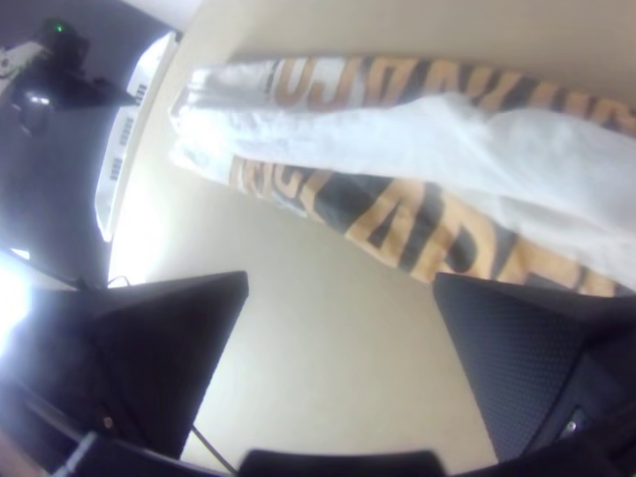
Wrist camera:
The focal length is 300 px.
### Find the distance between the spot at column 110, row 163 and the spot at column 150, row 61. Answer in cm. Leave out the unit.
38.3

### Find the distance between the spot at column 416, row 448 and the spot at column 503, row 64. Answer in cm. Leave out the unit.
32.7

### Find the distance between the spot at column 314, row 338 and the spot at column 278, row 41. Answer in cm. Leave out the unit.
36.4

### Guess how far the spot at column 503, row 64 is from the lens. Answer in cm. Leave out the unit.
18.2

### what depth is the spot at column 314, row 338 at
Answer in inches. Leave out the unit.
10.5

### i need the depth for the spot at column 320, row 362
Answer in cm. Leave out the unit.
26.2

